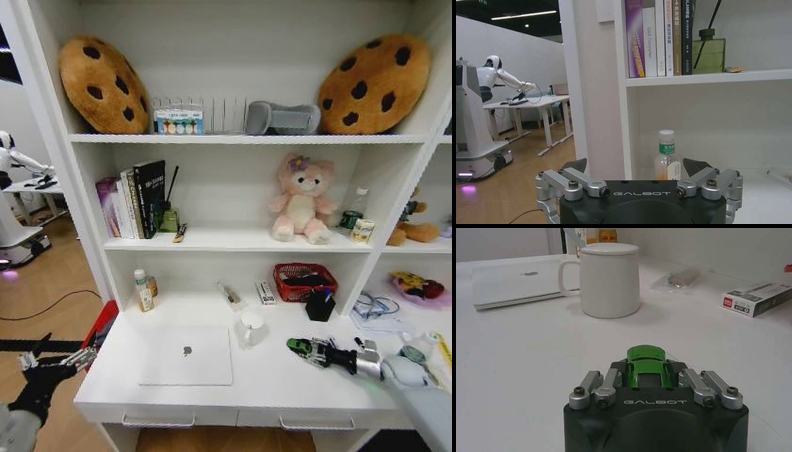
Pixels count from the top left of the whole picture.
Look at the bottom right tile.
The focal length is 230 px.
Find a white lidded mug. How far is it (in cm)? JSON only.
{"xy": [610, 281], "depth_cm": 31.3}
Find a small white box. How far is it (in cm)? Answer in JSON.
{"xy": [757, 297], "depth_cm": 35.8}
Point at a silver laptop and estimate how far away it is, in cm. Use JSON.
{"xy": [517, 281], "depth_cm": 47.6}
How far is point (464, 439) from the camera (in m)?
0.15
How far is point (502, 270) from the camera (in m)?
0.56
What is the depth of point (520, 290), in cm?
41.8
